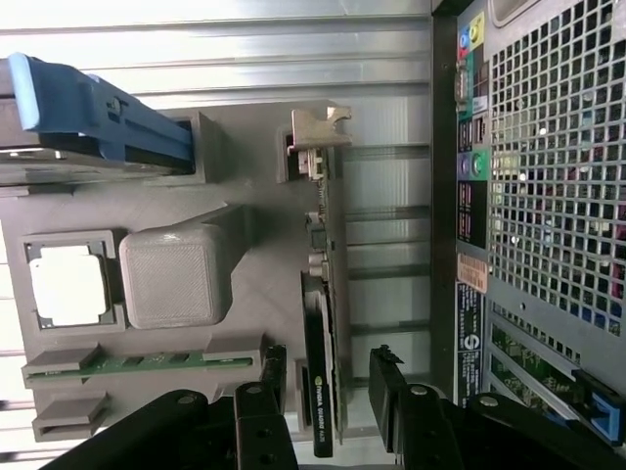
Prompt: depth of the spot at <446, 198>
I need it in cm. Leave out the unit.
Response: 23.8

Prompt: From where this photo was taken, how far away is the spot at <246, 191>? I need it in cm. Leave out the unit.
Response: 24.7

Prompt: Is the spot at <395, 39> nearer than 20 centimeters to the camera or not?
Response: No.

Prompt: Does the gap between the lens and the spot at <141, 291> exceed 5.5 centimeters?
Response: Yes.

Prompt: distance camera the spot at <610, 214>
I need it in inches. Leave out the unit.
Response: 4.8

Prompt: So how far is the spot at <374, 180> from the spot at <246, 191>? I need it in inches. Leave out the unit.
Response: 3.3

